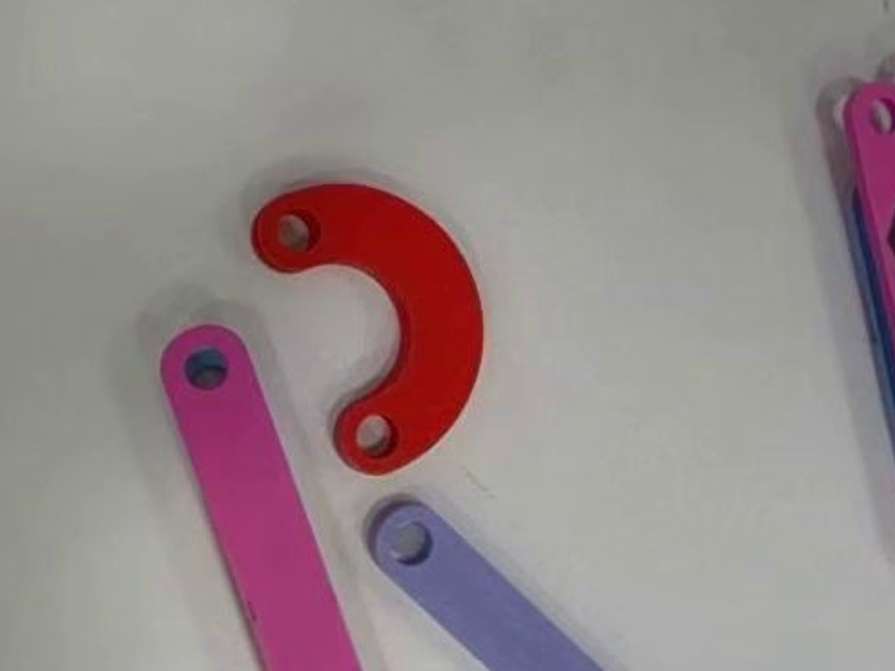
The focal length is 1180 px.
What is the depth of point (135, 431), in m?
0.264
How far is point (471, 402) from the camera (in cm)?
28.2
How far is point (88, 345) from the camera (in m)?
0.263
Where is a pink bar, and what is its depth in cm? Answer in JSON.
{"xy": [225, 423], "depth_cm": 25.8}
